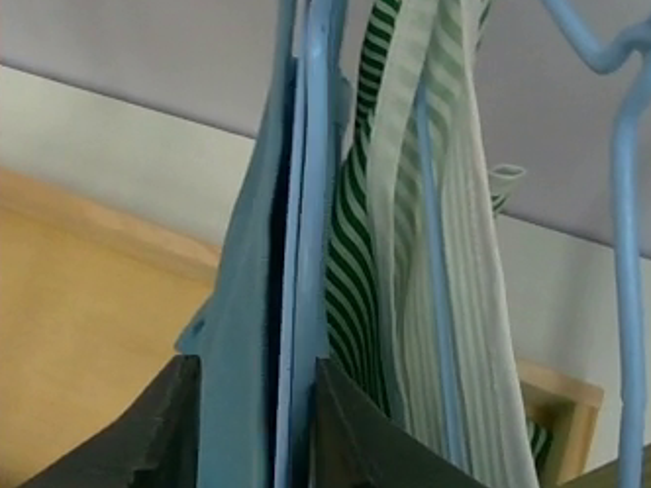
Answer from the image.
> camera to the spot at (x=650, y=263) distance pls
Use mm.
658 mm
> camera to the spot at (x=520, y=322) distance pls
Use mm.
628 mm
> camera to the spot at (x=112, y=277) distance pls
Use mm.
612 mm
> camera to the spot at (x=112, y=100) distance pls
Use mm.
692 mm
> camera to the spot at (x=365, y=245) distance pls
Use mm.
292 mm
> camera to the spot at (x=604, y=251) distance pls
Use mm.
659 mm
